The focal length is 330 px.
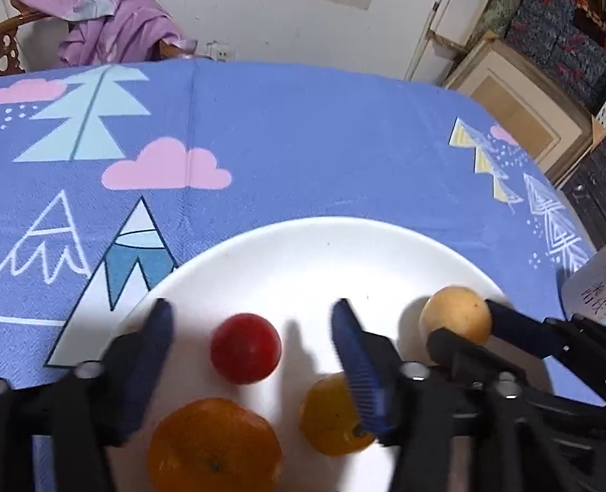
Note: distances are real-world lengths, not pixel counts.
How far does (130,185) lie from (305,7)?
1.06 m

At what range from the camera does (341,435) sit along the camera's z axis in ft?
0.36

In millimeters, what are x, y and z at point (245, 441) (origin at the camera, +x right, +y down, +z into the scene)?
(-16, 63, 92)

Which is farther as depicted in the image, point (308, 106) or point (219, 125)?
point (308, 106)

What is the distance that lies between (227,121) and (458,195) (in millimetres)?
218

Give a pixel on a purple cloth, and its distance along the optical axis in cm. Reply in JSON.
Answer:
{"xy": [94, 12], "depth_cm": 49.6}

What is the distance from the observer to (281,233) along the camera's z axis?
15.9 centimetres

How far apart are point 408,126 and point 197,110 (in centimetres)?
22.0

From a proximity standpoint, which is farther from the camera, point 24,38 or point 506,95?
point 506,95

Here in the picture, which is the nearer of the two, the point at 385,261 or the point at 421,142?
the point at 385,261

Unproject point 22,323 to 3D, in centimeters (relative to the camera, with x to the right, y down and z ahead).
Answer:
(-13.8, 4.3, 12.1)

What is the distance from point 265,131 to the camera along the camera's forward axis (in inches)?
9.89

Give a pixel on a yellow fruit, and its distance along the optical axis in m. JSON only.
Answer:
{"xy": [329, 414], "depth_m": 0.114}

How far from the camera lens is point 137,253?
0.17m

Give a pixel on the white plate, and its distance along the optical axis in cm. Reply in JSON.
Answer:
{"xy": [311, 256], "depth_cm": 16.7}

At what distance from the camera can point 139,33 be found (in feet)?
1.74

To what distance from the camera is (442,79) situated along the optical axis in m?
1.28

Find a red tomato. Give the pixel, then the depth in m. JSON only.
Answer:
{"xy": [245, 348], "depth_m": 0.122}

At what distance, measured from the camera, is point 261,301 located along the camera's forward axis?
154mm

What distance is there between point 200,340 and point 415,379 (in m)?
0.09

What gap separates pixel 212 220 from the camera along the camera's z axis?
19.4 cm
